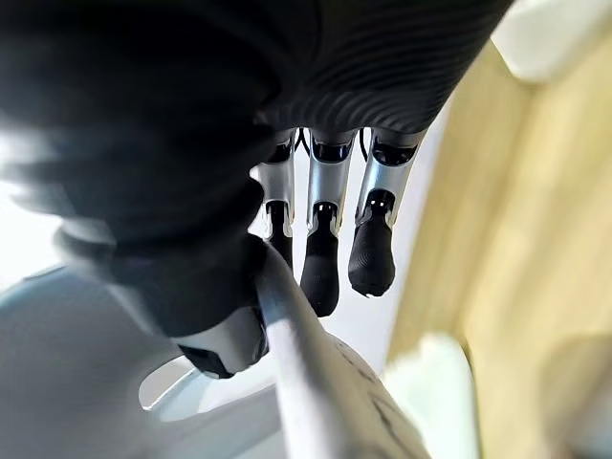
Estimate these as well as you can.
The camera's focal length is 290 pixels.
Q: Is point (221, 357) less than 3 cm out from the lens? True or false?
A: False
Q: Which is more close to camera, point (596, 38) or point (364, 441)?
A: It's point (364, 441).
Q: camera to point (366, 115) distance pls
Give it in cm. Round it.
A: Depth: 7 cm.
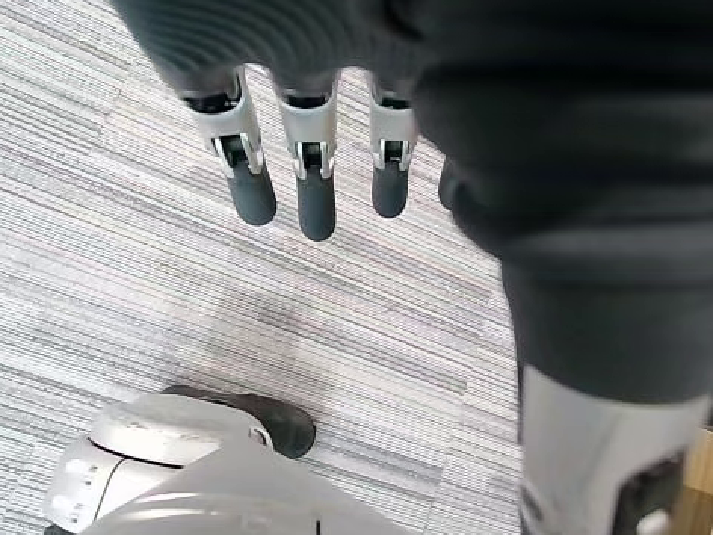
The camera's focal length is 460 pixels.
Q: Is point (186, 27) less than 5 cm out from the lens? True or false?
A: False
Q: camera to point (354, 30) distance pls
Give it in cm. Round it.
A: Depth: 7 cm.
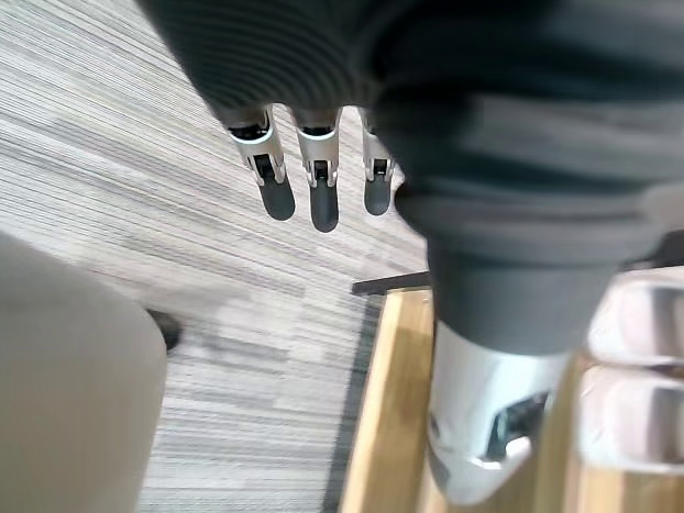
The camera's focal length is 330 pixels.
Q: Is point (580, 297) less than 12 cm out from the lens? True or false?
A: True
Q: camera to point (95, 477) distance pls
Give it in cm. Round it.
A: Depth: 14 cm.
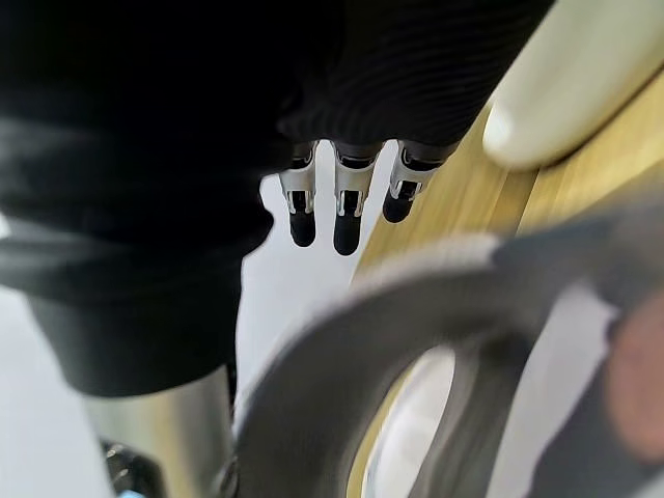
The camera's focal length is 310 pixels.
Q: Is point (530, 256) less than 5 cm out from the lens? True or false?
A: False
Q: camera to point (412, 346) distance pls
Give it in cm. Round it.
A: Depth: 14 cm.
